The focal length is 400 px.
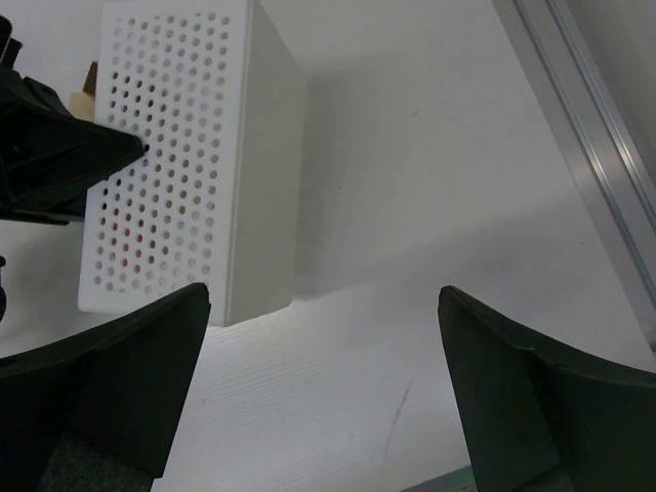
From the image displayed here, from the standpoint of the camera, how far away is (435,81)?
386 mm

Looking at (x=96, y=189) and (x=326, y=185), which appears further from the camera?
(x=326, y=185)

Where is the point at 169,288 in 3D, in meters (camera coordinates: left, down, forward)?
(0.101, 0.027, 0.241)

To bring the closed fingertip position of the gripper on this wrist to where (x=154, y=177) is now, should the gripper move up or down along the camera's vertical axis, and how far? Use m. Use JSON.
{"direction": "up", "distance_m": 0.059}

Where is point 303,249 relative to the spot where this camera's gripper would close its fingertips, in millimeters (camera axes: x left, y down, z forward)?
(25, -13, 232)

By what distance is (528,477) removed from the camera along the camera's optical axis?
8.0 centimetres

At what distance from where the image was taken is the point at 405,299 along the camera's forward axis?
371mm

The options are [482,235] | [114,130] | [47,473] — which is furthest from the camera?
[482,235]

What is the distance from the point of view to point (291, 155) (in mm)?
350

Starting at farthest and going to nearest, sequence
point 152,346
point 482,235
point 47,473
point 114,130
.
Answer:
point 482,235 → point 114,130 → point 152,346 → point 47,473

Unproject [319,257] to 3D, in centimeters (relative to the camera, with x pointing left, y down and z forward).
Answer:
(1.7, 1.4, 37.9)

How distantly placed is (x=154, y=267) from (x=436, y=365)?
0.834 feet

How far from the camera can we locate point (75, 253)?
1.293 feet

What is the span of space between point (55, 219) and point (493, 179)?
357 mm

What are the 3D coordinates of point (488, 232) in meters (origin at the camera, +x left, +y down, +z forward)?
(-0.140, -0.010, 0.372)

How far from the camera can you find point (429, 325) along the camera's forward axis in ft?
1.208

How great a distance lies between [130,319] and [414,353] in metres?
0.301

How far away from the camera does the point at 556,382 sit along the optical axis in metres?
0.069

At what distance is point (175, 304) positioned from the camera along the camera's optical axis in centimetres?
12.1

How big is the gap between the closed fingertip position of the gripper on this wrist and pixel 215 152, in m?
0.134

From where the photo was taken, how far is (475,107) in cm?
38.2

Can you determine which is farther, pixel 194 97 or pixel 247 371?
pixel 247 371

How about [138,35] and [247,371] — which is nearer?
[138,35]

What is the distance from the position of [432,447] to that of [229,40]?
14.23 inches

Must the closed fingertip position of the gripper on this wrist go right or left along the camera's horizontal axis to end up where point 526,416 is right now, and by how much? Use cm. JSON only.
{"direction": "right", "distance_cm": 4.4}

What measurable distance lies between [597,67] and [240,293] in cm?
39.6

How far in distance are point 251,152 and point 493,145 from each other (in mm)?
239
